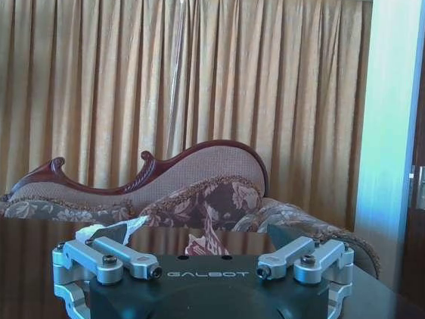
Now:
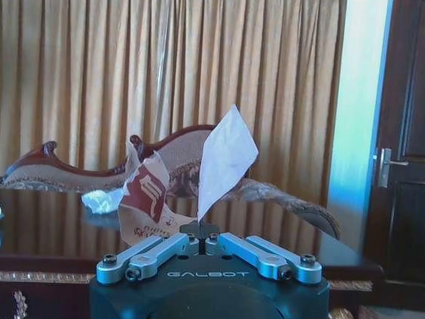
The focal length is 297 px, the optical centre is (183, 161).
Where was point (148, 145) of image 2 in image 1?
[160, 162]
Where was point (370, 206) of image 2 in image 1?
[408, 231]
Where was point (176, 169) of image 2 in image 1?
[190, 188]
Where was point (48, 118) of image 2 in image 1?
[58, 133]
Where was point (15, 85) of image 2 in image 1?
[25, 99]
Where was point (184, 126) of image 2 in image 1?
[199, 141]
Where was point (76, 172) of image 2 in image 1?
[84, 190]
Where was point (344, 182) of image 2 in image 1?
[374, 202]
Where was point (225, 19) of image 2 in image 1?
[241, 30]
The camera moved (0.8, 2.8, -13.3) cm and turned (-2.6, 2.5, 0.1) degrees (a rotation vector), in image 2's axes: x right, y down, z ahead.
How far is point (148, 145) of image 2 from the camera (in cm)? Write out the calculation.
In image 1: (160, 162)
Lens distortion: small
With the camera's turn undone = (160, 162) rotated by (2.6, -2.5, -0.1) degrees = (147, 149)
Disparity in y = 149 - 145 = 4 px, too small to triangulate
Depth by eye ~ 206.7 cm
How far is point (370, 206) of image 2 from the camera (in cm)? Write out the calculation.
In image 1: (408, 231)
Lens distortion: small
With the camera's turn undone = (408, 231) rotated by (2.6, -2.5, -0.1) degrees = (386, 215)
Disparity in x = 386 - 370 = 16 px
Pixels from centre = 386 - 183 = 203 px
Depth = (focal length * move right - pixels from centre * move ahead) / disparity = (297 * 0.8 - 203 * (-13.3)) / 16 = (237.6 - (-2699.9)) / 16 = 2937.5 / 16 = 183.6 cm
